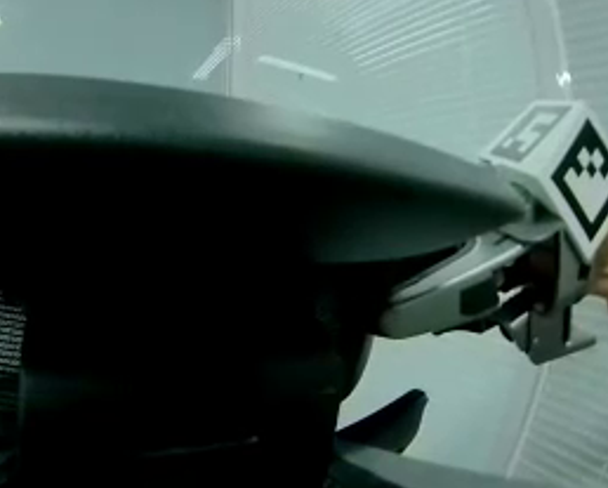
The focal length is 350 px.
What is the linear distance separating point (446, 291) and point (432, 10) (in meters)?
0.81

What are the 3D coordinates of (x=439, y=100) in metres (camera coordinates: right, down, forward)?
(0.301, -0.303, 0.782)

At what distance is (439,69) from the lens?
0.78 m

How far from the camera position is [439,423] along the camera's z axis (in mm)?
745

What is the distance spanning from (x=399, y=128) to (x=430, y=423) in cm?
65.6

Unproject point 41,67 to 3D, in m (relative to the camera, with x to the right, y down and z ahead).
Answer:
(-0.907, -0.700, 1.010)

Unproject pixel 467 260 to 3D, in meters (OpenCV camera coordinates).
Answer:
(0.099, 0.009, 0.222)

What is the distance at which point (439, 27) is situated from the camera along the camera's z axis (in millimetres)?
766

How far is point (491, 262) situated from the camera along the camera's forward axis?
0.708 ft

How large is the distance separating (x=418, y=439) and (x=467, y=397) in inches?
6.43

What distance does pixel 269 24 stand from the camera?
1.25 metres

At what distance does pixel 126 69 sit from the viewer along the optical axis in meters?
1.22

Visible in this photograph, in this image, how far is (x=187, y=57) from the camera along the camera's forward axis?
1.37m

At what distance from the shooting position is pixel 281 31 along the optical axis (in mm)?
1194

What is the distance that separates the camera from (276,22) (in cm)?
121.3
